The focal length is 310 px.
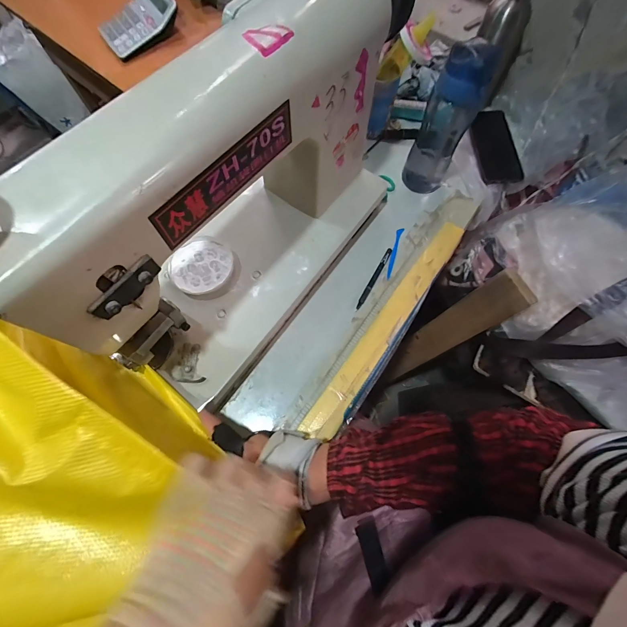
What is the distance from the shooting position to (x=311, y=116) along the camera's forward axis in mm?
325

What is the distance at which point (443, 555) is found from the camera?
0.826 ft

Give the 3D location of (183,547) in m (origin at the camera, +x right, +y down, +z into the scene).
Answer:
(-0.078, 0.141, 0.190)

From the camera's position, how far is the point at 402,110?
0.64 meters

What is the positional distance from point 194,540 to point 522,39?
86.6cm

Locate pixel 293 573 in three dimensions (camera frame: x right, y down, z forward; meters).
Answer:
(-0.028, 0.371, 0.450)

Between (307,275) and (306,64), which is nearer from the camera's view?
(306,64)

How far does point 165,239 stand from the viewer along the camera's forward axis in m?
0.26

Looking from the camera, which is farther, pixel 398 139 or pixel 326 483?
pixel 398 139

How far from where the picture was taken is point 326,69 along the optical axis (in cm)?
30.3

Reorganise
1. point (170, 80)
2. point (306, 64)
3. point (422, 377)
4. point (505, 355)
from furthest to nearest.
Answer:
point (422, 377) > point (505, 355) > point (306, 64) > point (170, 80)

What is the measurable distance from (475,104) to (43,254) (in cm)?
51.4

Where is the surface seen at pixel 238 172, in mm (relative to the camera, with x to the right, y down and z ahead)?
(-67, -126, 283)

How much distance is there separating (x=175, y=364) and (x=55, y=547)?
0.20m

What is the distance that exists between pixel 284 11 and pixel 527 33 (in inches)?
21.78

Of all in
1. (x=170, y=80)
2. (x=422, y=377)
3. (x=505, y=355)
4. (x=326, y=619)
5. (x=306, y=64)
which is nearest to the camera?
(x=170, y=80)

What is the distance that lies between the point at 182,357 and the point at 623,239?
80.4cm

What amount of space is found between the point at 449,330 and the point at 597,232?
12.66 inches

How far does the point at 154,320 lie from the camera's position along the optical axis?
345 millimetres

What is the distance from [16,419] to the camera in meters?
0.24

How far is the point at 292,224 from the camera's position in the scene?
1.602 feet

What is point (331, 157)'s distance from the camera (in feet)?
1.36
